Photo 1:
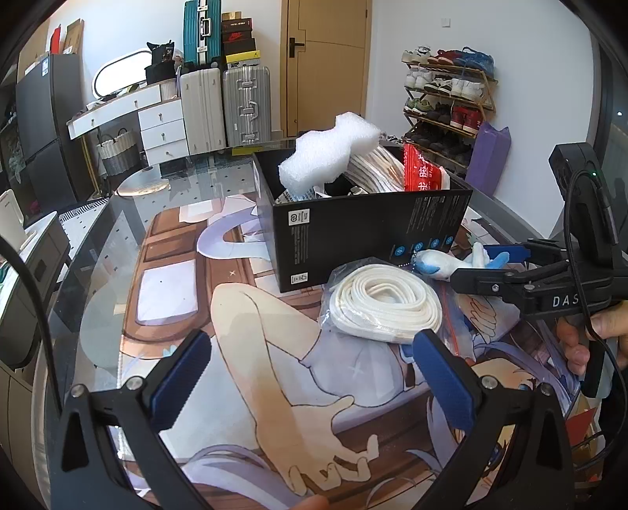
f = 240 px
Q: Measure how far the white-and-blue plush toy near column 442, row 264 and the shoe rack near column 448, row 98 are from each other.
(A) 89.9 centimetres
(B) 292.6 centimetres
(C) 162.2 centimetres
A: (C)
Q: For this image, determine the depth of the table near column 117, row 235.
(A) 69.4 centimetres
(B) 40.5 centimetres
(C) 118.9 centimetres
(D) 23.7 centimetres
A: (D)
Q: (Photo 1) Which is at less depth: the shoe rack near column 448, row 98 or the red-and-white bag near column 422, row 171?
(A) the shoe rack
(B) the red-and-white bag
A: (B)
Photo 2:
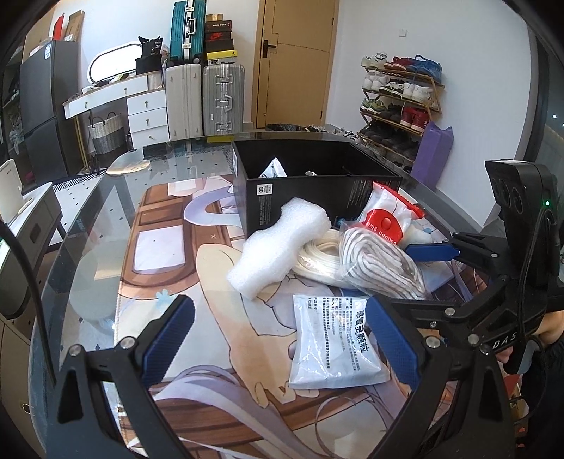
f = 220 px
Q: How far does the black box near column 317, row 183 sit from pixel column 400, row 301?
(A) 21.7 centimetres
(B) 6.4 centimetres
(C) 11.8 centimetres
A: (C)
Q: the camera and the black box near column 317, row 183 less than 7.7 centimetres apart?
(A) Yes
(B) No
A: (B)
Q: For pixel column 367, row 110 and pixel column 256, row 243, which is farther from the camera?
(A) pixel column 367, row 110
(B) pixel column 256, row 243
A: (A)
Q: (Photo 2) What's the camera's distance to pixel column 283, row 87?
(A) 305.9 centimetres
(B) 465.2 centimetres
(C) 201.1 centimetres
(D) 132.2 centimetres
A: (C)
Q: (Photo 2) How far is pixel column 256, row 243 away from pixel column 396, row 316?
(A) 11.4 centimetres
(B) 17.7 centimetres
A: (A)
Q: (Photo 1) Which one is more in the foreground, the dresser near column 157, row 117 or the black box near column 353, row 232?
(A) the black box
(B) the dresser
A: (A)
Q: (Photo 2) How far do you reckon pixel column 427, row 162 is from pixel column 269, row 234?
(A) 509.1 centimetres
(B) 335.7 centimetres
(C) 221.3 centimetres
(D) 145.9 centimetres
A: (D)
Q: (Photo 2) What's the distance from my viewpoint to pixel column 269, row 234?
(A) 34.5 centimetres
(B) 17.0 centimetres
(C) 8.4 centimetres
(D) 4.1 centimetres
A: (B)
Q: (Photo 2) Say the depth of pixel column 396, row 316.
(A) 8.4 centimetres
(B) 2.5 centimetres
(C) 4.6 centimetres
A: (A)
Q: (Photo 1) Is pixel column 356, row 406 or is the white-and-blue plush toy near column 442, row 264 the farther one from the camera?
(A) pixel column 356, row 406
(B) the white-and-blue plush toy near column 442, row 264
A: (B)
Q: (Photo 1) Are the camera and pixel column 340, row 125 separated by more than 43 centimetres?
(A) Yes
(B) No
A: (B)
